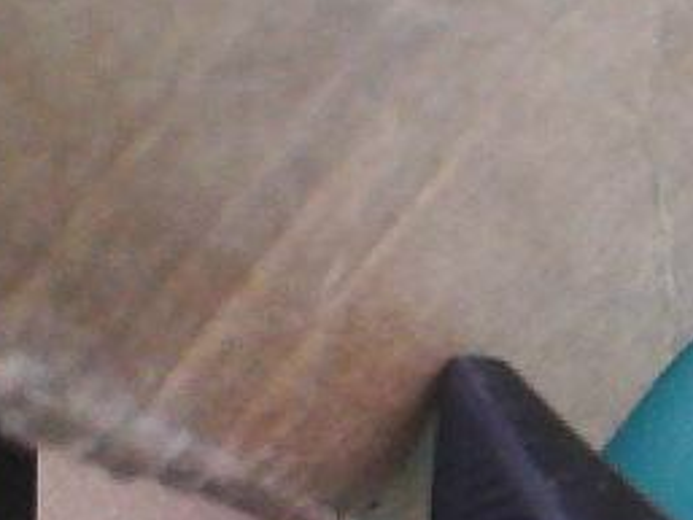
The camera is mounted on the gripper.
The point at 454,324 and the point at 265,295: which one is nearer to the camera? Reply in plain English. The point at 265,295 is closest.
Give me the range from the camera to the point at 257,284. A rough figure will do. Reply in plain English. 4 inches, roughly.
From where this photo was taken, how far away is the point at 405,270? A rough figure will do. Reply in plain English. It's roughly 4 inches from the lens.
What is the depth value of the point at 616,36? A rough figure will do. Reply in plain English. The point at 616,36 sits about 4 inches away.
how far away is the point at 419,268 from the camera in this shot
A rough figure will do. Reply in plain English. Approximately 4 inches.
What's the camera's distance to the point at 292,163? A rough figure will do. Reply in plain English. That's 4 inches.
